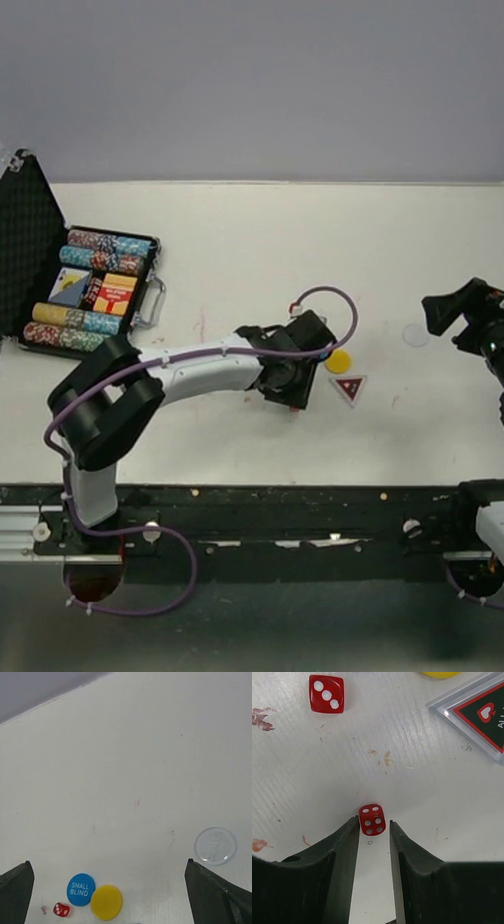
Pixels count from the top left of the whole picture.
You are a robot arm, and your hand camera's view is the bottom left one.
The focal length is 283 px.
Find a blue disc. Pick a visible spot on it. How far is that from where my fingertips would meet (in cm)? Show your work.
Where the fingertips would meet: pixel (108, 868), depth ≈ 14.9 cm
Blue disc: pixel (80, 890), depth ≈ 42.8 cm
Forward = object depth − fingertip depth = 42.8 − 14.9 = 27.9 cm
Right of the fingertips ≈ -5.4 cm
Down from the fingertips ≈ 7.0 cm
Straight-line distance = √(forward² + right² + down²) = √(27.9² + (-5.4)² + 7.0²) = 29.3 cm
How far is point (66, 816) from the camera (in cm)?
50.1
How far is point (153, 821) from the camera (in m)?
0.415
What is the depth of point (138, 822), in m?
0.427
